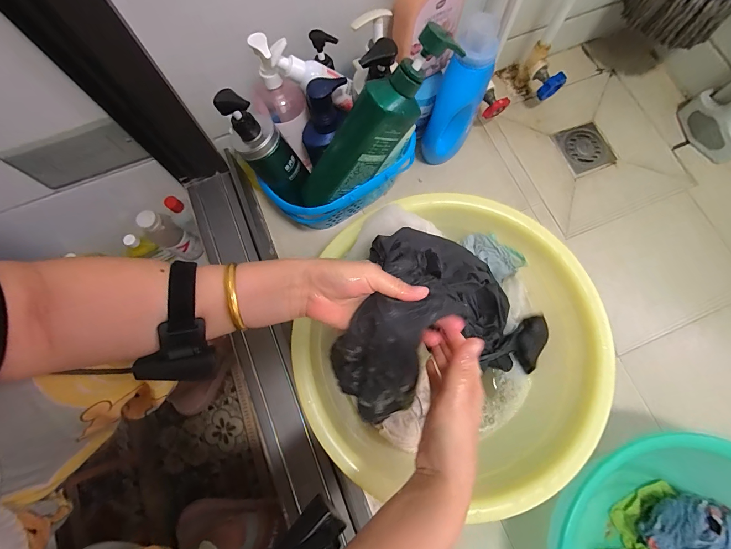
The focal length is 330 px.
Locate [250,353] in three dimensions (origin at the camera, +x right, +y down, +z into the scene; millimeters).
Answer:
(-195, 134, 562)

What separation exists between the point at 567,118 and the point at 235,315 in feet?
2.50

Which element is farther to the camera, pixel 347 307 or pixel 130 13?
pixel 130 13

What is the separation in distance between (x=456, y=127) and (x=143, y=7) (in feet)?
1.50

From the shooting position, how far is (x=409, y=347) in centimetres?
31.6

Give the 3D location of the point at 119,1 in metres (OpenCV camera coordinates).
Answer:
(-0.281, -0.310, 0.379)

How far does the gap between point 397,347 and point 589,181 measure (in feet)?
1.97

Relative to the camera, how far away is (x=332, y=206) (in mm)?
500

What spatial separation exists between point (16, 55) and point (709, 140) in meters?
1.08

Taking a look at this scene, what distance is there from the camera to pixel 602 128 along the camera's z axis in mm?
696

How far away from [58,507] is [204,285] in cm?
35.1

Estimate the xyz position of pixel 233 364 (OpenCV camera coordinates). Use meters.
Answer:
(-0.299, 0.204, 0.754)

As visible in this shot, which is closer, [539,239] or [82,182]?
[539,239]

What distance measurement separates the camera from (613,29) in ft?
2.37

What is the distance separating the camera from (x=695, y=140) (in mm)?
676

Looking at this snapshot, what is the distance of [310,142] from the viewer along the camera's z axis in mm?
483

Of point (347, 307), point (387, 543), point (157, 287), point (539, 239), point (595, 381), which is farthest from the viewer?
point (539, 239)

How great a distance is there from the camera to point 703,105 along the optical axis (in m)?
0.65

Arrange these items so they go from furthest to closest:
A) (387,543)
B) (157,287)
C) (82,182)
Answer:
(82,182), (157,287), (387,543)

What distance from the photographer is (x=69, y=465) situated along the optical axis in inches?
15.76

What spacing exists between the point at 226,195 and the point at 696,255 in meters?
0.88

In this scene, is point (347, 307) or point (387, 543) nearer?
point (387, 543)

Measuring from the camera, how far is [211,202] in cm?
66.1
